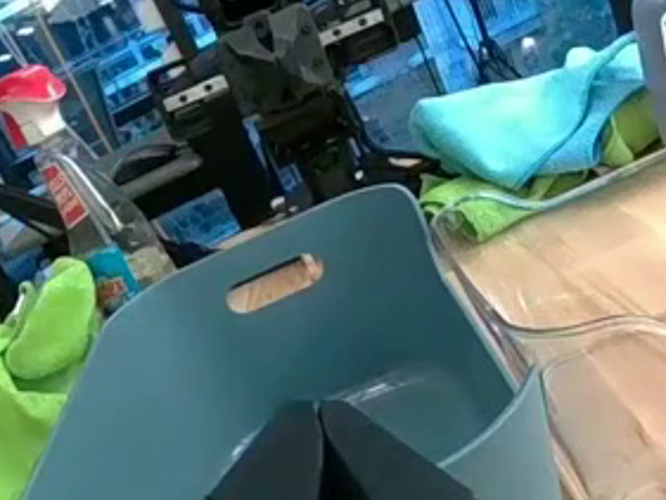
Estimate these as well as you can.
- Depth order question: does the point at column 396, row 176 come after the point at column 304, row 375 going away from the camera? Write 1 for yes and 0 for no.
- 1
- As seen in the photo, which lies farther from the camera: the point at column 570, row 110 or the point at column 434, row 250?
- the point at column 570, row 110
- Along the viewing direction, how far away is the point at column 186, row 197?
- 121.7cm
